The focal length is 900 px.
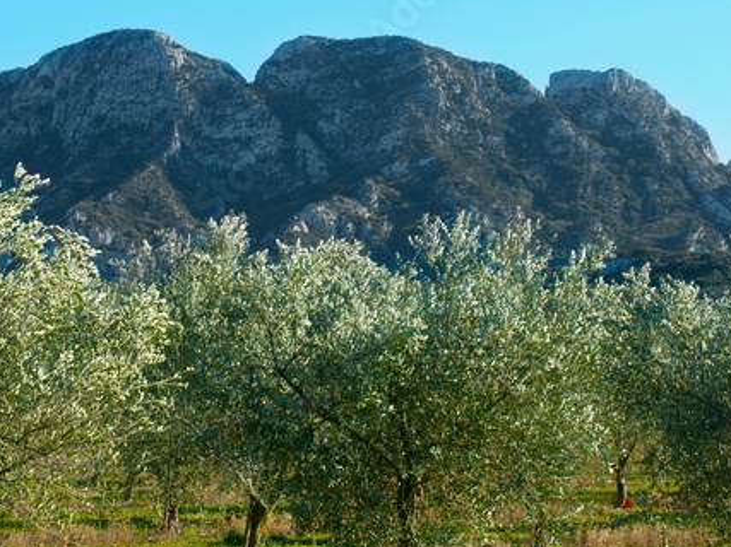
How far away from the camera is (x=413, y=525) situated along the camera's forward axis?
22.9 metres

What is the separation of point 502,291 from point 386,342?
3.60 metres

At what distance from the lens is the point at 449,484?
2380 centimetres

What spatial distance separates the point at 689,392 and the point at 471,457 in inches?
368

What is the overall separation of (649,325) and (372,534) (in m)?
20.8

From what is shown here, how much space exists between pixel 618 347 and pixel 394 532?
16.9m

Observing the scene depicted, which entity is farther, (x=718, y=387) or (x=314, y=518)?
(x=718, y=387)

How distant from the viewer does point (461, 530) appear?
921 inches

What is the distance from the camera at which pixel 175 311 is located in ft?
121

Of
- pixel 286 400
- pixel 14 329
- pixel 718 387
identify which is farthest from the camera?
pixel 718 387

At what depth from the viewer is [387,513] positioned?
23.0 m

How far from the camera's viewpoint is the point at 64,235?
63.9 feet

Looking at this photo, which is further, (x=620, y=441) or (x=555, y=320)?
(x=620, y=441)

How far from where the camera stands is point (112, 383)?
18.7 meters

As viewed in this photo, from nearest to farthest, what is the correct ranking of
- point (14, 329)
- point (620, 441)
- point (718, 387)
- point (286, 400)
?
point (14, 329)
point (286, 400)
point (718, 387)
point (620, 441)

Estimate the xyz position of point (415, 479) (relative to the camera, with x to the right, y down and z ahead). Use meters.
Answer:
(1.25, 5.19, 23.19)

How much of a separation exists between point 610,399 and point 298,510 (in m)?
12.2

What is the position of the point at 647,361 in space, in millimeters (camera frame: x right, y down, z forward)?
(9384, 2906, 30427)

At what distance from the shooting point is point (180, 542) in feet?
130

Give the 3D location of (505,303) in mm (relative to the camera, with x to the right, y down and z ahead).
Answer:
(3508, 734, 22767)

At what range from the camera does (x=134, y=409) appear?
19.7 metres

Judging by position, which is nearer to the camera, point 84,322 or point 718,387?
point 84,322

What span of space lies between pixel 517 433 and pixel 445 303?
12.2 feet
